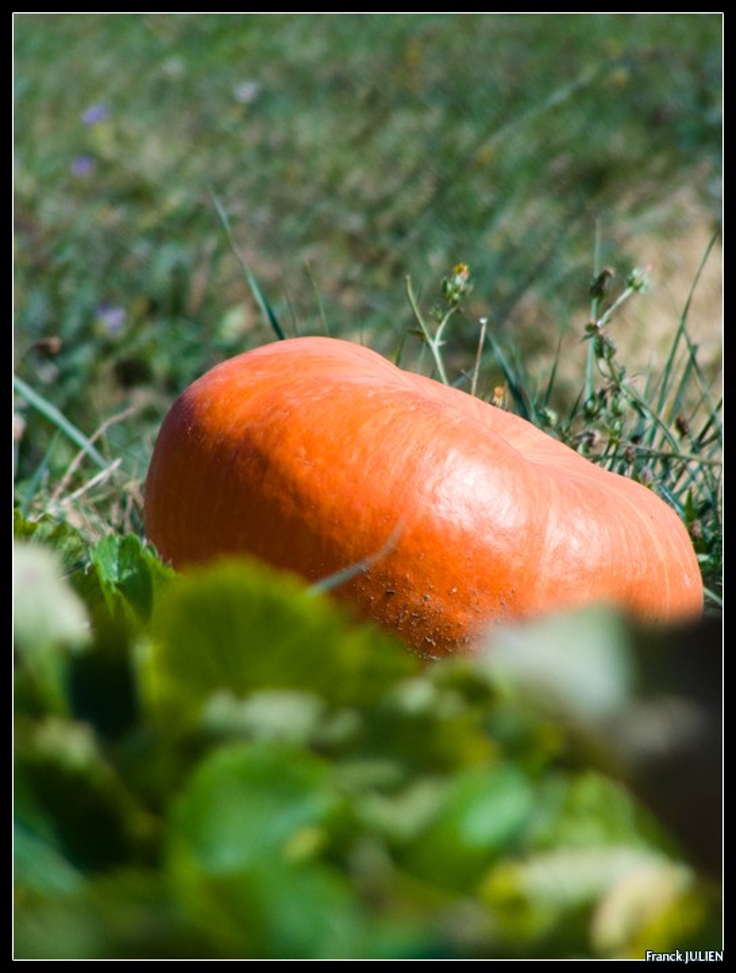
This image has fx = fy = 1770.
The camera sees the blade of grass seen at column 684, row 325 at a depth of 1.145m.
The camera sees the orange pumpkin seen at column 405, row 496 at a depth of 0.873m.
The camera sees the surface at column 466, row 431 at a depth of 0.892m.
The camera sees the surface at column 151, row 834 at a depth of 0.561m.
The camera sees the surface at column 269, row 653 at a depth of 0.571m.
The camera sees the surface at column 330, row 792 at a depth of 0.552m.
